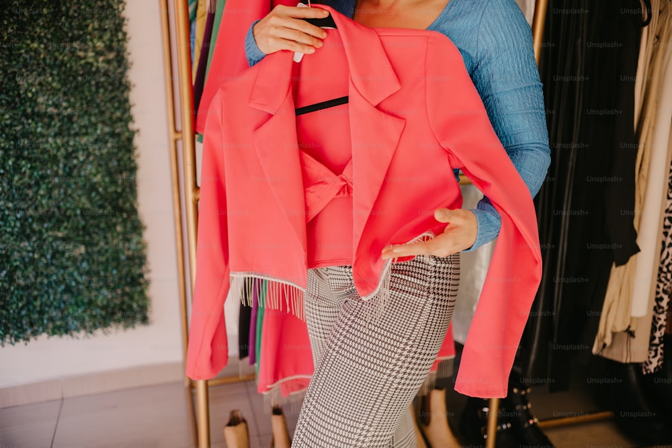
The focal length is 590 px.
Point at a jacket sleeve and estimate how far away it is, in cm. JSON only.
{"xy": [508, 202], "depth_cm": 90.5}
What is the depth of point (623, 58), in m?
1.269
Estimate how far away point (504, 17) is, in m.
0.962
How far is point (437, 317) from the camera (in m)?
0.974
